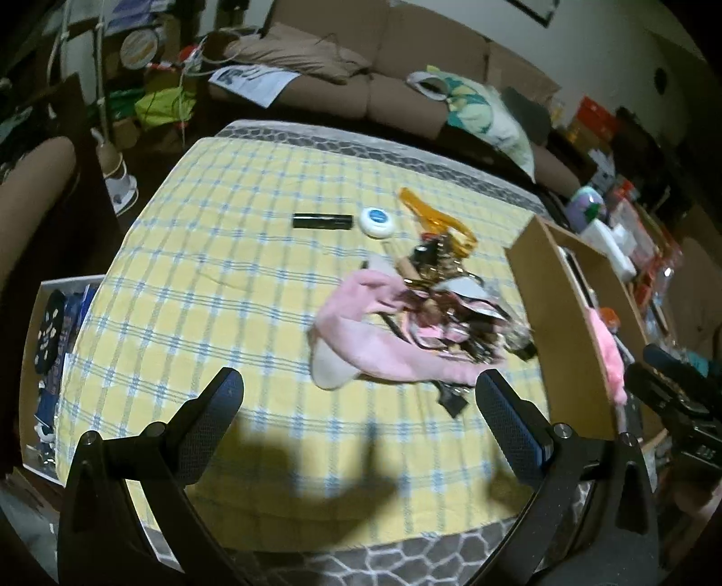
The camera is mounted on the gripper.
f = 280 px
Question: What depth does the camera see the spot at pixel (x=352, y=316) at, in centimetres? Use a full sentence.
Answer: Relative to the camera, the spot at pixel (x=352, y=316) sits at a depth of 23.9cm.

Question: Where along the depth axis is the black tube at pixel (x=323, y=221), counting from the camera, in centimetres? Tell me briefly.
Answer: The depth of the black tube at pixel (x=323, y=221) is 31.6cm.

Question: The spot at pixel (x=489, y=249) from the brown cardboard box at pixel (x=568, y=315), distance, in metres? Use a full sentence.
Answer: The brown cardboard box at pixel (x=568, y=315) lies at a distance from the spot at pixel (x=489, y=249) of about 0.176m.

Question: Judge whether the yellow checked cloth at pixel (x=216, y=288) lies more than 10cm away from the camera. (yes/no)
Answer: Yes

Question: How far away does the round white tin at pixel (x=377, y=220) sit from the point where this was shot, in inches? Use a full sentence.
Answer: Relative to the camera, the round white tin at pixel (x=377, y=220) sits at a depth of 13.3in.

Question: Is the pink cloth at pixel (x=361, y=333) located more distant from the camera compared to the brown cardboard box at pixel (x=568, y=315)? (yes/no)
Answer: No

